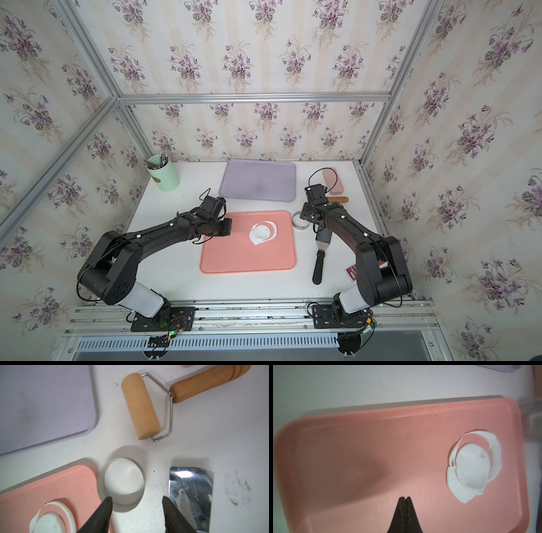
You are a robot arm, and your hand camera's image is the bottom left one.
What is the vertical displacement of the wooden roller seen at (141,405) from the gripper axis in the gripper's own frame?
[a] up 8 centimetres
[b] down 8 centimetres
[a]
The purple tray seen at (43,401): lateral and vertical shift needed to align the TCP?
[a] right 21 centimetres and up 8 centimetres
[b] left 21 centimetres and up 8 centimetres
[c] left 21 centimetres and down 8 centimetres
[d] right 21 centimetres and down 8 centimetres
[b]
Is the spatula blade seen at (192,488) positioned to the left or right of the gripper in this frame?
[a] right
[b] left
[a]
